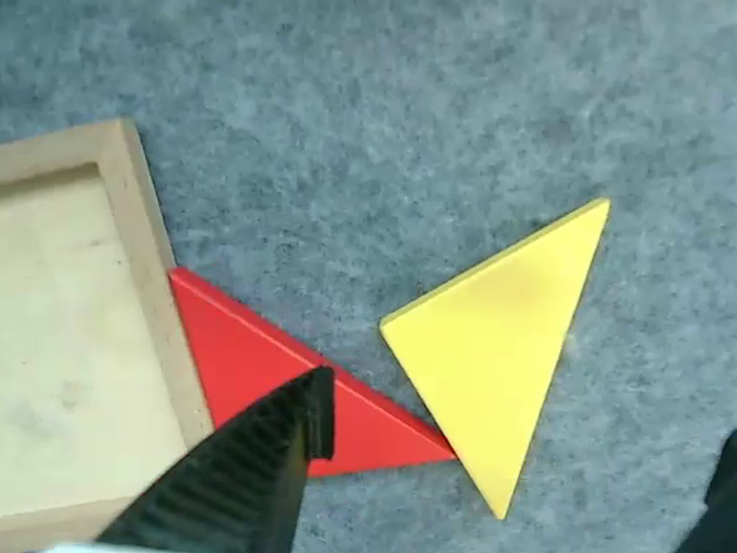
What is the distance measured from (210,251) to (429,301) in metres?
0.064

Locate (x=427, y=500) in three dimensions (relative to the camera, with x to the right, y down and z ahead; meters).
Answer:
(0.018, 0.069, 0.175)

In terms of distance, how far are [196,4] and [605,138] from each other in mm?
111

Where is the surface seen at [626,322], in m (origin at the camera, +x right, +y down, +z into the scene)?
(0.071, 0.013, 0.157)

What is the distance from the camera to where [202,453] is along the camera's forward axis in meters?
0.094

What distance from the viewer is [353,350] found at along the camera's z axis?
0.166 metres

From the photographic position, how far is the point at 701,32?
0.139 meters

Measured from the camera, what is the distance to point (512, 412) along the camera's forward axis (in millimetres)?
158

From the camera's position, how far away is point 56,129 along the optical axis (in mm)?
158

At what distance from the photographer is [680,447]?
165mm

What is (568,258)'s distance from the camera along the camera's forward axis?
0.149 metres

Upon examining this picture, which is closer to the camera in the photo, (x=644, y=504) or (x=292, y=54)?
(x=292, y=54)

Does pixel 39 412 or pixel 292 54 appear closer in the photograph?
pixel 292 54

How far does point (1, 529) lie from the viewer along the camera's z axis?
0.180 meters

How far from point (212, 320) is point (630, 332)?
116mm

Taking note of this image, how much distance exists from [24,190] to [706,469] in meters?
0.210

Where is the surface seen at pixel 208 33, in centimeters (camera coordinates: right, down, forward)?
(-4.2, -6.3, 14.9)

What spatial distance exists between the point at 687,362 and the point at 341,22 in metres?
0.131

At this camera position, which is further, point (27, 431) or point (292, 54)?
point (27, 431)

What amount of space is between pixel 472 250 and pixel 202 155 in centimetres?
7.9

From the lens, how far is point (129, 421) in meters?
0.174
